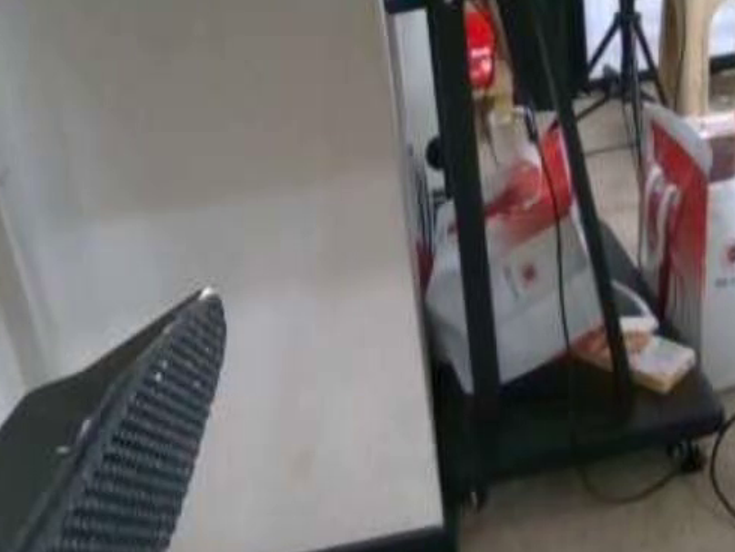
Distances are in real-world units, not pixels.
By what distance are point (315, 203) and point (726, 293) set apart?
0.679 meters

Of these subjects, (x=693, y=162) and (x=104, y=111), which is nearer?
(x=104, y=111)

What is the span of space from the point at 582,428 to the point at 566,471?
75 mm

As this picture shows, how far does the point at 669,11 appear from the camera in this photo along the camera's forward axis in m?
1.943

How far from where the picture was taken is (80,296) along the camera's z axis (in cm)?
91.3

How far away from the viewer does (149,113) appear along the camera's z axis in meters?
0.848

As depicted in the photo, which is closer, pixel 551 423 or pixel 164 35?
pixel 164 35

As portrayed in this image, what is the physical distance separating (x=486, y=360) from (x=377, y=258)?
0.260 meters

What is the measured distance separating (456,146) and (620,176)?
4.208 ft

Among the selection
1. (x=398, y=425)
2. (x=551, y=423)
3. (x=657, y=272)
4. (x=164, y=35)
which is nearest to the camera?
(x=164, y=35)

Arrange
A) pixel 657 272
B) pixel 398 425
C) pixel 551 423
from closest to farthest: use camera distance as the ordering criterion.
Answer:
pixel 398 425 < pixel 551 423 < pixel 657 272

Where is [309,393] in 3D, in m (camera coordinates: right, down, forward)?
(-0.068, 0.111, 0.941)

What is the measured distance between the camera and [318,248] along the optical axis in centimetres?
88.6

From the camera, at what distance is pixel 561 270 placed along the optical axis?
41.10 inches

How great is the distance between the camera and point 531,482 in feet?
3.609

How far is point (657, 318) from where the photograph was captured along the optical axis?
1255mm

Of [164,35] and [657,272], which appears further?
[657,272]

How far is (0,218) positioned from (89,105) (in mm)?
127

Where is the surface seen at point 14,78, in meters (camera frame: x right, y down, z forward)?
(-0.383, -0.163, 0.843)

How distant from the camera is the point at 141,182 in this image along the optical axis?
0.871 meters

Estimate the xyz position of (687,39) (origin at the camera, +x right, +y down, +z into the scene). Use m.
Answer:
(0.839, -0.462, 1.807)

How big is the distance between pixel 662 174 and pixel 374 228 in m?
0.631

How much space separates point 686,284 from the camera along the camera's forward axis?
3.791ft
